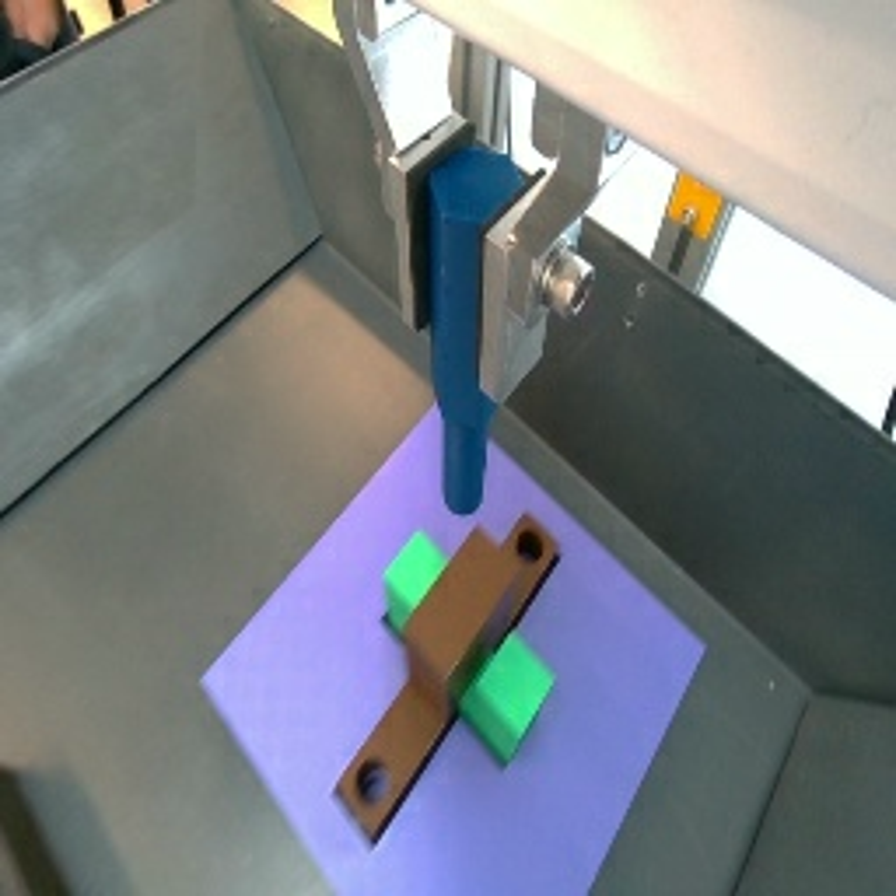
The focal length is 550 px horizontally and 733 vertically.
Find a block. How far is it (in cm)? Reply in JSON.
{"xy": [505, 698], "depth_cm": 28.4}
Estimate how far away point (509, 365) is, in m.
0.133
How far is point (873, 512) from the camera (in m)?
0.328
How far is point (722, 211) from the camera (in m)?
0.365
